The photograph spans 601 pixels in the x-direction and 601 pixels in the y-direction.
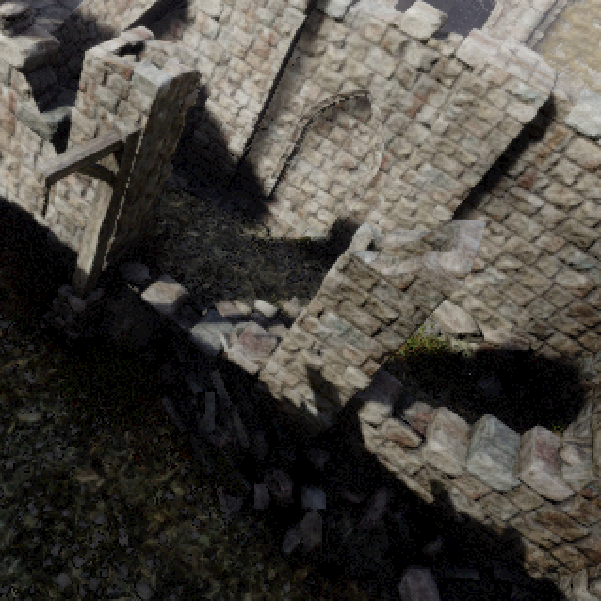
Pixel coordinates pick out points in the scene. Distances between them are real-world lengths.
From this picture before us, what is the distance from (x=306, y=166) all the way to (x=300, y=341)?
614cm

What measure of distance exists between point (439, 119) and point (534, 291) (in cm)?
431

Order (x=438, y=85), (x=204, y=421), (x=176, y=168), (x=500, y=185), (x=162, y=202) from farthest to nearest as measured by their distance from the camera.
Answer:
(x=176, y=168)
(x=162, y=202)
(x=500, y=185)
(x=438, y=85)
(x=204, y=421)

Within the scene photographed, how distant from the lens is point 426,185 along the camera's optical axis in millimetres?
12556

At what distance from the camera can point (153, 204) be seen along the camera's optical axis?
35.3 ft

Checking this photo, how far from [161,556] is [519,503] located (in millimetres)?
5227

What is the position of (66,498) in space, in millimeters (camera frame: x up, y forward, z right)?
(-2793, 9135, -3438)

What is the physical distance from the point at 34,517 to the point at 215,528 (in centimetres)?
267

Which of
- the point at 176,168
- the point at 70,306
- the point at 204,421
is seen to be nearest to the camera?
the point at 70,306

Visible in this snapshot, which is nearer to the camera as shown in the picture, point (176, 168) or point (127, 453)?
point (127, 453)

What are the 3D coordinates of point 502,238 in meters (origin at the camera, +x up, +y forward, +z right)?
(1.40, 13.01, 4.09)

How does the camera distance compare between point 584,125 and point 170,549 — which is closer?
point 170,549

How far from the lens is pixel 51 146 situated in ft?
32.2

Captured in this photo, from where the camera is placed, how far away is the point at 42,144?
389 inches

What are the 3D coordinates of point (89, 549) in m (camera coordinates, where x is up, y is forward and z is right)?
(-3.36, 8.91, -2.98)

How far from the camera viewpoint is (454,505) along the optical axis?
10638mm

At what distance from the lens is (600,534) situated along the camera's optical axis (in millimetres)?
9625

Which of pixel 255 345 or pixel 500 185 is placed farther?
pixel 500 185

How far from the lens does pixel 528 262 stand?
13.1 m

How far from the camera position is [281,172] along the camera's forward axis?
1441cm

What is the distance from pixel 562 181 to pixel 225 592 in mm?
9025

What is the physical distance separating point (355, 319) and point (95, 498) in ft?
15.2

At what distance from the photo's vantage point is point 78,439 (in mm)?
9677
